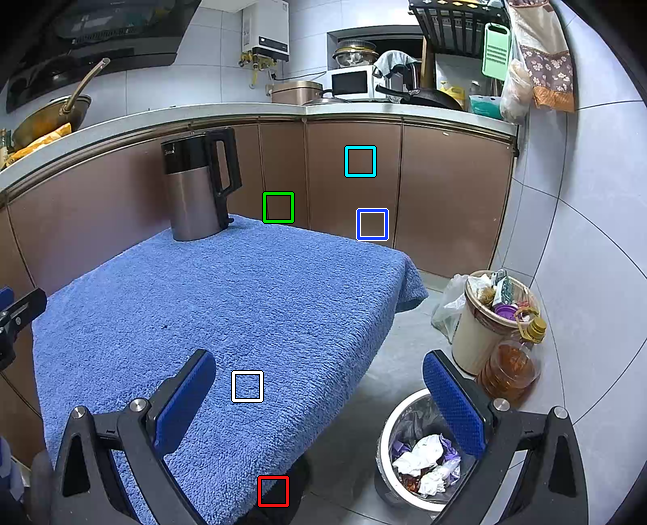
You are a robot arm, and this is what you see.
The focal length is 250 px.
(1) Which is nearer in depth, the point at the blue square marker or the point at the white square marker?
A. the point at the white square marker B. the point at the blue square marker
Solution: A
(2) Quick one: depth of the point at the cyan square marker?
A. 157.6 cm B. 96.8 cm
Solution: B
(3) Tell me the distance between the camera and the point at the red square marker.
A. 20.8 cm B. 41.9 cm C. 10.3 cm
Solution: B
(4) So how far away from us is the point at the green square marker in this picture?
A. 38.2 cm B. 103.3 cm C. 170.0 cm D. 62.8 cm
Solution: B
